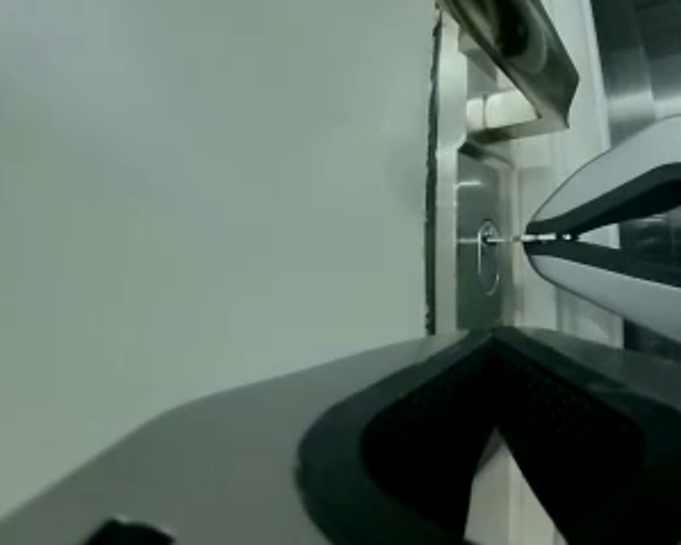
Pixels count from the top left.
depth to point (659, 19) (centimeters)	31
straight-line distance the handle at (486, 3) to point (659, 19) (centimeters)	68
range to the keyhole at (486, 240) (centimeters)	16
the handle at (486, 3) distance from lens (centimeters)	6
point (212, 149) depth estimate (centimeters)	9
